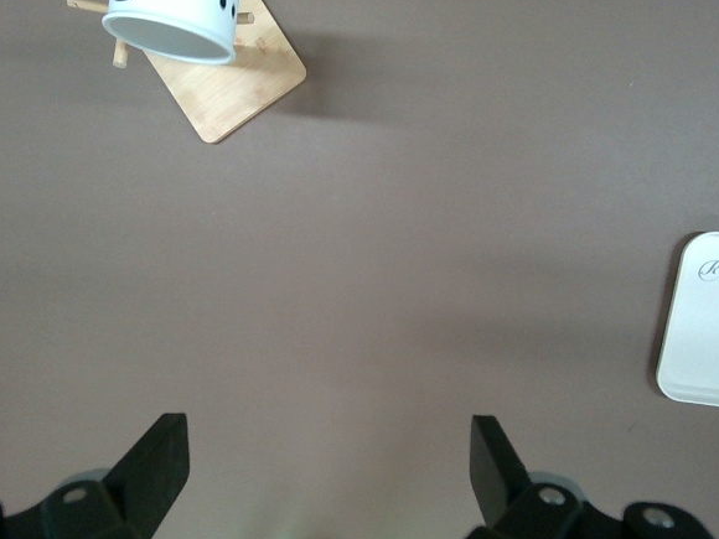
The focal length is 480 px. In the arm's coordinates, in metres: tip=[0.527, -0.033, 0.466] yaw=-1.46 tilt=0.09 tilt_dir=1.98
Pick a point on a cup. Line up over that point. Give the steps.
Cup: pixel (172, 5)
Going straight down, the gripper lands at: (382, 265)
Error right in the image ≈ -0.123 m
Error up in the image ≈ 0.214 m
Image right, in the arm's axes = (cos(yaw), sin(yaw)) = (cos(-1.46), sin(-1.46)) = (0.111, -0.994)
Image up, in the arm's axes = (-sin(yaw), cos(yaw)) = (0.994, 0.111)
Move = error right × image right + error up × image up = -0.123 × (0.111, -0.994) + 0.214 × (0.994, 0.111) = (0.199, 0.146) m
New position = tip + move = (0.527, -0.033) + (0.199, 0.146) = (0.726, 0.113) m
Length of the move = √(0.199² + 0.146²) = 0.247 m
Lined up before the move (within 0.02 m)? 0.247 ≥ 0.02, so no
